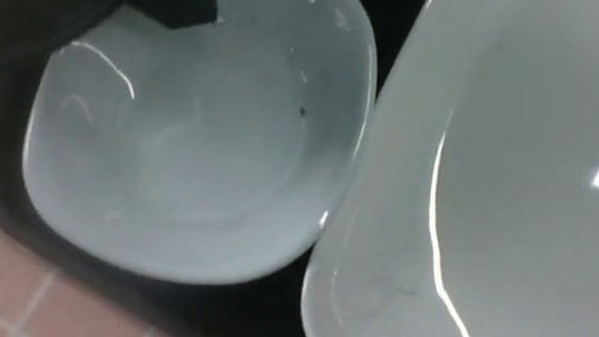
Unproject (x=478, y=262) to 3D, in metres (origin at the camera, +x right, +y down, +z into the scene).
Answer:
(0.063, 0.033, 0.345)

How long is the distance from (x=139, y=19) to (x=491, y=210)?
161 millimetres

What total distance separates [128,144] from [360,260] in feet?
0.347

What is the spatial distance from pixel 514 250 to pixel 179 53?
153 millimetres

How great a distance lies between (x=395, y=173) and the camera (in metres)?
0.357

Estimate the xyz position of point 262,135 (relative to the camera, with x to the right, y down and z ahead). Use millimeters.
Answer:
(-14, -13, 376)

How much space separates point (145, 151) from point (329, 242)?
0.287 ft

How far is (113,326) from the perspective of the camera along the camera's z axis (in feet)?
1.234

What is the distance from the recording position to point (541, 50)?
0.358m

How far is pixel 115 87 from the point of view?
39.3 cm

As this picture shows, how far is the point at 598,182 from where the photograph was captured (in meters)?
0.342

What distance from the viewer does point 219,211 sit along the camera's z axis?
0.372 meters

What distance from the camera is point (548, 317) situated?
1.100 ft

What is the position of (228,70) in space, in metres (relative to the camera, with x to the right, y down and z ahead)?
(-0.028, -0.039, 0.386)

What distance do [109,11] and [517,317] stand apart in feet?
0.561

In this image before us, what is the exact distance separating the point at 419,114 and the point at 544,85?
0.047 metres

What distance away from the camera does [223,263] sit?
0.347 m

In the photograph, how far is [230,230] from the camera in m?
0.364
